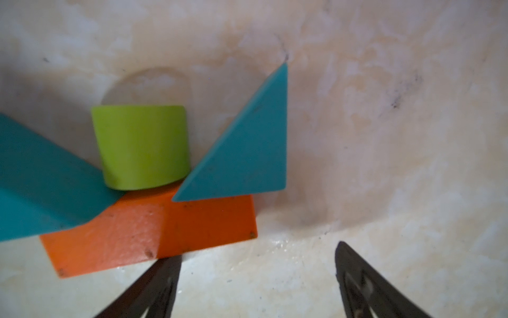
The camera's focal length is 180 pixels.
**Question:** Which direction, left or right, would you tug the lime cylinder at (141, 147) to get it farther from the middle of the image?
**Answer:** Left

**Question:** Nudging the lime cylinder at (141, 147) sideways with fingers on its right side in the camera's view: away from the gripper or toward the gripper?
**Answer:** Away from the gripper

